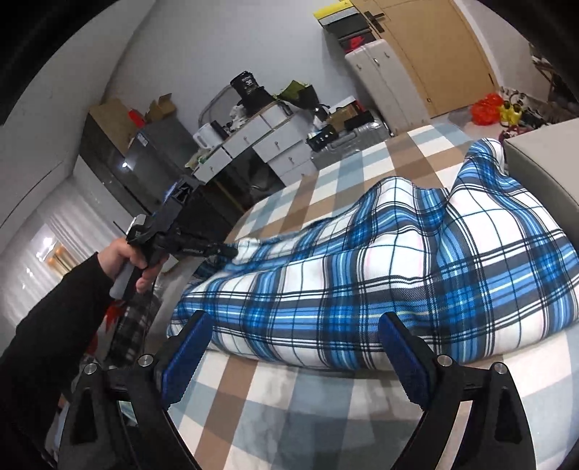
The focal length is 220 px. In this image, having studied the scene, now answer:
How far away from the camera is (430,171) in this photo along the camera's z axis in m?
0.290

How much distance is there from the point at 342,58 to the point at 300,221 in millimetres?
1551

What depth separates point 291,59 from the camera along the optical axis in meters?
1.214

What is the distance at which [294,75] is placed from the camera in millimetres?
1311

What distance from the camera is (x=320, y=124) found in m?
1.179

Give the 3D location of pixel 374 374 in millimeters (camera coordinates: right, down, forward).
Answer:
(72, 114, 173)

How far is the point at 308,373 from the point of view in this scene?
214mm

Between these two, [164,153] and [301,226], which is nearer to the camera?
[301,226]

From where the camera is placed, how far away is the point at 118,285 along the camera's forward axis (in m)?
0.254

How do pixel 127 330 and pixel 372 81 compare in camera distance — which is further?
pixel 372 81

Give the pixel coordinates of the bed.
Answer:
(289, 405)

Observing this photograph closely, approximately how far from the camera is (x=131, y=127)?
1549mm

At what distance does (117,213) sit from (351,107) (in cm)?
268.0

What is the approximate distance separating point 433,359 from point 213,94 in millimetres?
2088

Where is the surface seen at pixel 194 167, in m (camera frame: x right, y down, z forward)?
(-0.815, -0.655, 1.585)

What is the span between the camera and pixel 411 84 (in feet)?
3.004

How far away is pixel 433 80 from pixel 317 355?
1905mm

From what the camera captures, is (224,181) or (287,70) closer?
(287,70)
